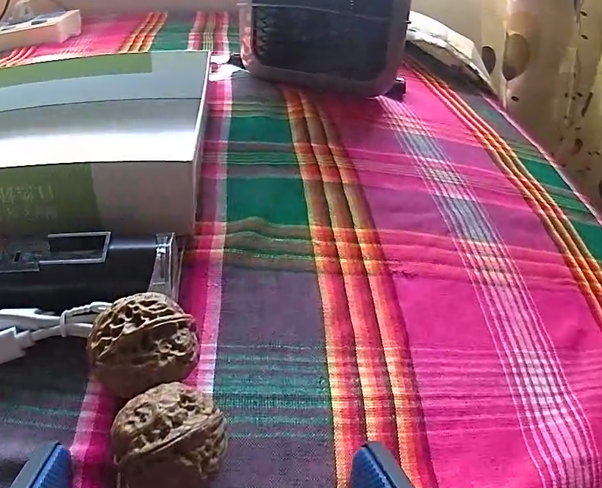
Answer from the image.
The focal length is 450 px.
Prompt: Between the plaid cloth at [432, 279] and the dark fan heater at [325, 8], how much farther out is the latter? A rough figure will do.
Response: approximately 96 mm

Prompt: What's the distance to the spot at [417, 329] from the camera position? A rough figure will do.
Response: approximately 161 mm

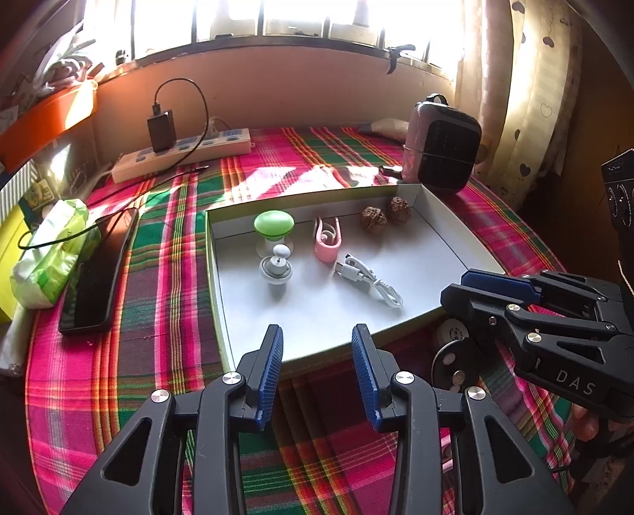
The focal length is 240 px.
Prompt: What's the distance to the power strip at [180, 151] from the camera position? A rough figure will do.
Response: approximately 315 mm

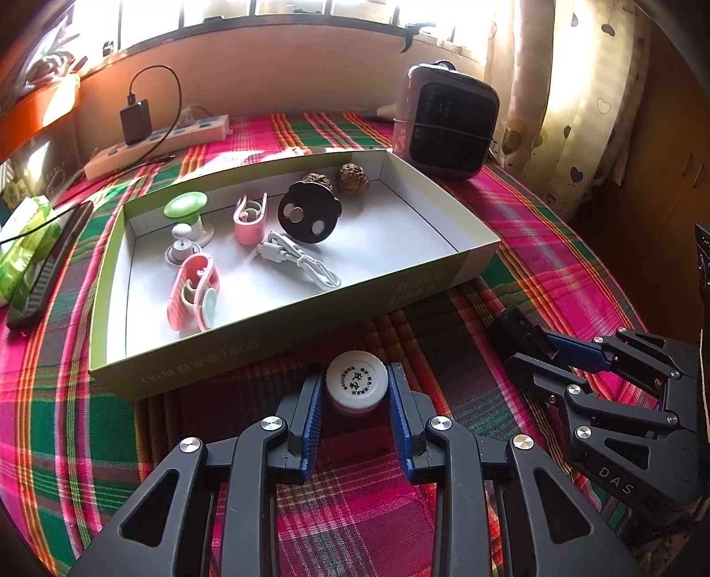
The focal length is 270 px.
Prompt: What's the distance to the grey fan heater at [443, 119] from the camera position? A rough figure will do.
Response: approximately 229 mm

